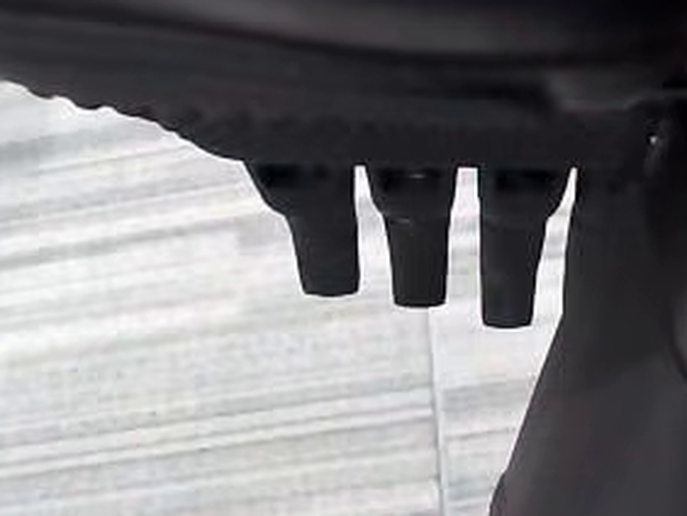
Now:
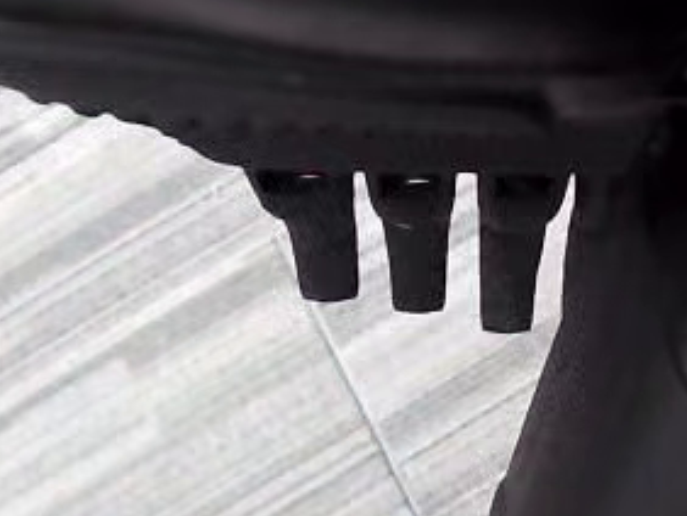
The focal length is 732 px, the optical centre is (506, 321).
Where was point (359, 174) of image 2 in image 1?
on the gripper
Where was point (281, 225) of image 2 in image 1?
moved
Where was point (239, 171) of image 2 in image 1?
moved
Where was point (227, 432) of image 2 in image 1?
moved
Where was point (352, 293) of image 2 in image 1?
on the gripper
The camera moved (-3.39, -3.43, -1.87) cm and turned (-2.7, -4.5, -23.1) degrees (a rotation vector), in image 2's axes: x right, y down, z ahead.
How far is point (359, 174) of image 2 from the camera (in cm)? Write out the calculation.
In image 1: it moves with the camera, so can't triangulate
Estimated depth: about 6.8 cm
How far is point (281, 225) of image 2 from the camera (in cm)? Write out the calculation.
In image 1: it moved, so can't triangulate
Estimated depth: about 6.2 cm
